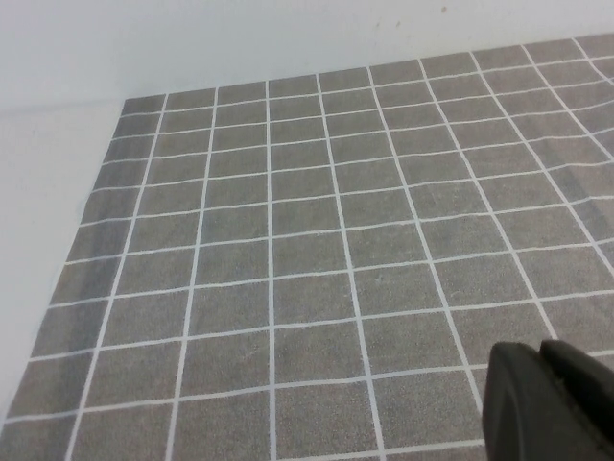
Prompt: Please identify which of the white desk at pixel (49, 193) and pixel (25, 425) is nearest the camera.
Response: pixel (25, 425)

Prompt: how far is the white desk at pixel (49, 193) from pixel (33, 99) in real life
(Unit: cm)
Response: 17.9

Prompt: Any idea how far pixel (85, 270) is from pixel (556, 199) (cm)?
Response: 32.7

Prompt: Please identify which of pixel (556, 199) and pixel (366, 157) is nearest the camera.
Response: pixel (556, 199)

